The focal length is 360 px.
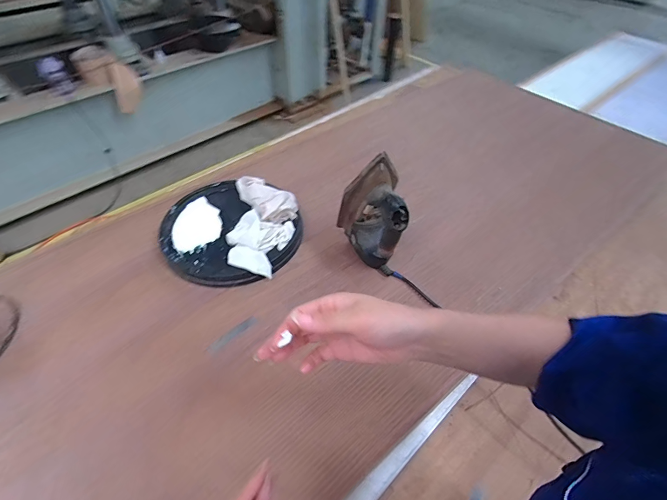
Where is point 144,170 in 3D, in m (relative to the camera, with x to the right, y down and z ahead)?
(-1.254, -0.523, 2.410)

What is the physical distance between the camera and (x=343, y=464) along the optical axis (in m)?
0.56

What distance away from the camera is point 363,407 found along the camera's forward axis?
1.975ft

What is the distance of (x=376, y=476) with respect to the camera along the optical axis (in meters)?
0.58

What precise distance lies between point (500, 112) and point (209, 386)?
126.1cm

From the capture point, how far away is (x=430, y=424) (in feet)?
2.08

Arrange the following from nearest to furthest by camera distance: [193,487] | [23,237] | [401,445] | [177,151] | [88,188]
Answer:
[193,487] < [401,445] < [23,237] < [88,188] < [177,151]

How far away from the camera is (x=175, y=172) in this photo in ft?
8.40

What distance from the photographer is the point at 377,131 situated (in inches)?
51.93

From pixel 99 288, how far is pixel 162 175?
1.96m

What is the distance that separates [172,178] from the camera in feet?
8.39

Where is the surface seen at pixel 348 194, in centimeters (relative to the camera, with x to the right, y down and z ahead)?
(3.0, -11.2, 74.4)

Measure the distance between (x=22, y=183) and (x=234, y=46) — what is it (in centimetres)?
149.2

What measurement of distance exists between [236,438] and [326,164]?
0.70 meters

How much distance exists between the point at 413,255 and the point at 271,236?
0.33m

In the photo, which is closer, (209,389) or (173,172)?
(209,389)

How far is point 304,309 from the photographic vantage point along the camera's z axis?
0.34 meters

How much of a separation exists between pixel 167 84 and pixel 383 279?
211.4 centimetres

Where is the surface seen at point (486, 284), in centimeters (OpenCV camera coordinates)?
(32.8, 7.5, 78.3)

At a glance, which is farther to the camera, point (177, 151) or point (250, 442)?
point (177, 151)

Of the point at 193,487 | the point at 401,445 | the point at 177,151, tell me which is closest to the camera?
the point at 193,487

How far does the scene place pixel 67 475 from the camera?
54.0cm

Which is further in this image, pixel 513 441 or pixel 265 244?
pixel 265 244
